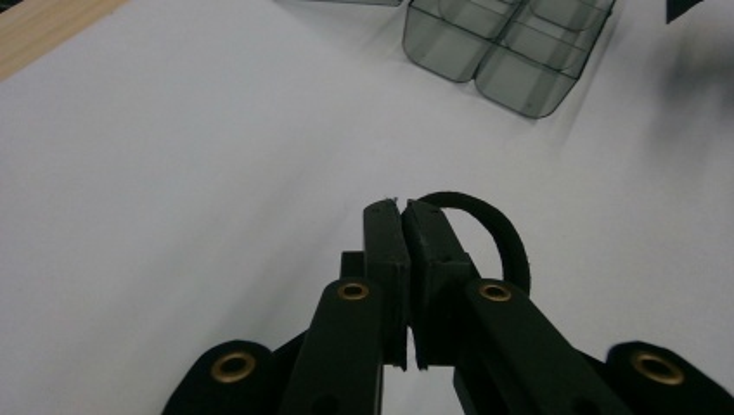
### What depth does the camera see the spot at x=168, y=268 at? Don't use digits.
Twenty-one centimetres.

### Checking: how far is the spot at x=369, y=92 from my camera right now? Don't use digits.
Twenty-seven centimetres.

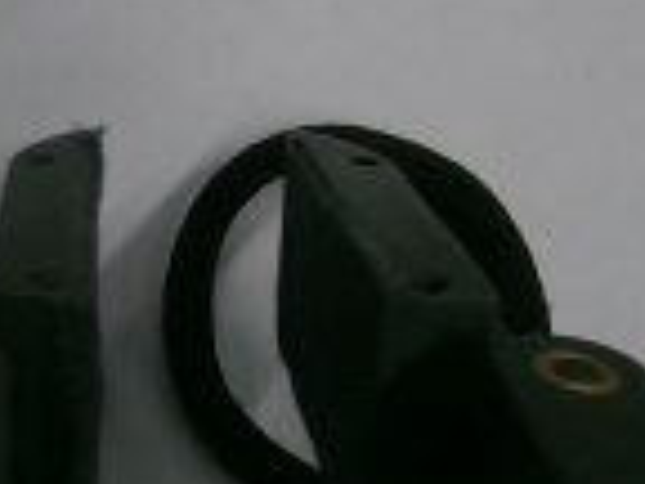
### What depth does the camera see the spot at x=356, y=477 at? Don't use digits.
Eight centimetres.

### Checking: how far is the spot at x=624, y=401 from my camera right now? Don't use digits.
Seven centimetres.

